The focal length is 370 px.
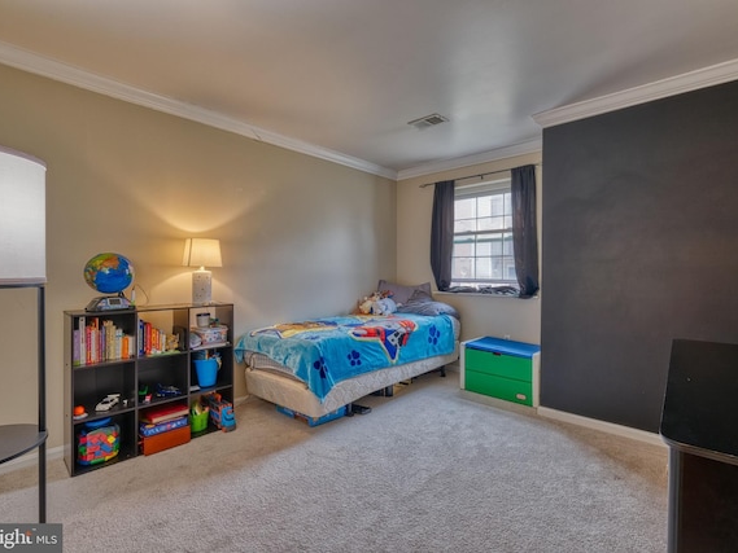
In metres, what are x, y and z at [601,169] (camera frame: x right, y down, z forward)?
(1.74, -0.81, 2.66)

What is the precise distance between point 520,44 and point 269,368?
290cm

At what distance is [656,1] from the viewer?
1686mm

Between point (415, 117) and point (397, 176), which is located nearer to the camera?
point (415, 117)

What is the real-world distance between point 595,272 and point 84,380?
362cm

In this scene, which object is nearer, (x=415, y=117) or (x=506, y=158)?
(x=415, y=117)

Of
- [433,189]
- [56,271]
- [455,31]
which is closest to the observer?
[455,31]

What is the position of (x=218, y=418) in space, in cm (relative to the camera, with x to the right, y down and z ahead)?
(-112, 107, 282)

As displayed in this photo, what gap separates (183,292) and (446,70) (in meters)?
2.57

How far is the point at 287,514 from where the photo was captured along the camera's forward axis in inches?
72.2

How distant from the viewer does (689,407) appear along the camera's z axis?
93 cm

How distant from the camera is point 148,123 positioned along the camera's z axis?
2826mm

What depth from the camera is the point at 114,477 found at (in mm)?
2199

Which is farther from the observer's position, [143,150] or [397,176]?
[397,176]

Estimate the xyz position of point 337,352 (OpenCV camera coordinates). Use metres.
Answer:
(-0.23, 0.59, 2.84)

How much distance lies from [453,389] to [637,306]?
6.01ft

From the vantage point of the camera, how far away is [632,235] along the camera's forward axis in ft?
8.32

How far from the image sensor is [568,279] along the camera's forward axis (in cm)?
285

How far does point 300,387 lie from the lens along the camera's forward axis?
9.12ft

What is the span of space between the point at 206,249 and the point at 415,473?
7.14 ft

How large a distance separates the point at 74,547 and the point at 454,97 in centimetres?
333

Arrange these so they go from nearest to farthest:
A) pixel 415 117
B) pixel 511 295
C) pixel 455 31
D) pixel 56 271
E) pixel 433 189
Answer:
1. pixel 455 31
2. pixel 56 271
3. pixel 415 117
4. pixel 511 295
5. pixel 433 189

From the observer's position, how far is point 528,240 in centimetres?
367
